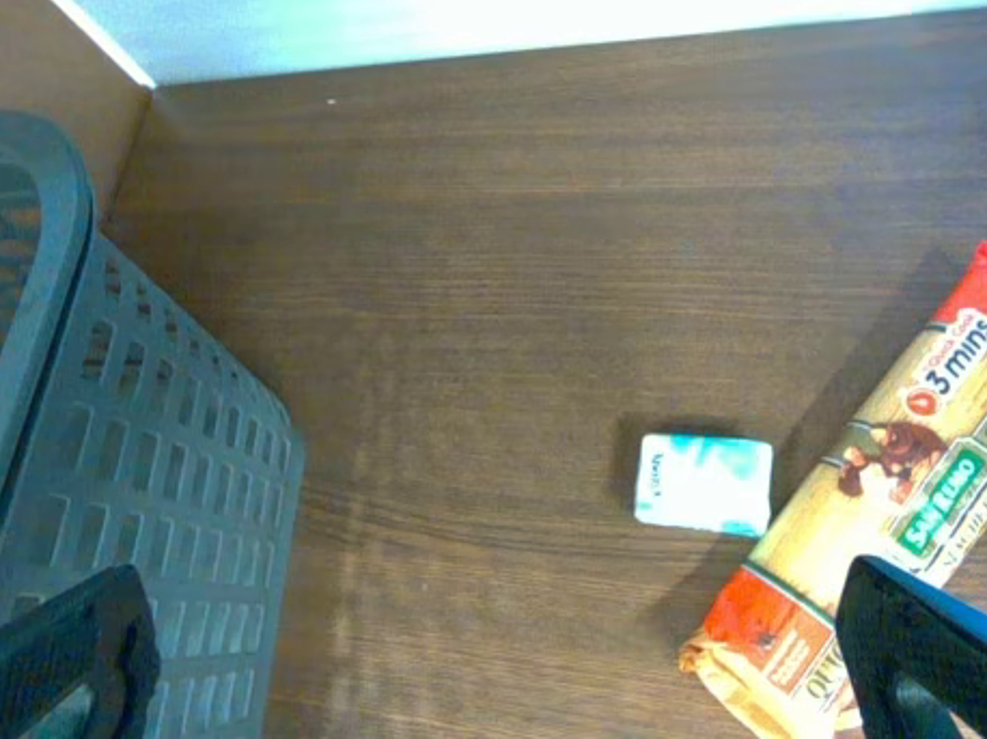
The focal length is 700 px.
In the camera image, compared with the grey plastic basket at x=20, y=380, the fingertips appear lower.
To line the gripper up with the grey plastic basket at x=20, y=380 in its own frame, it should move 16 cm left and 4 cm down.
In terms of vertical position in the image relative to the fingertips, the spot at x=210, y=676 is further down.
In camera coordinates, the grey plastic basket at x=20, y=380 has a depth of 23 cm.
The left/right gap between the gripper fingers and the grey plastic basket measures 16 cm left.
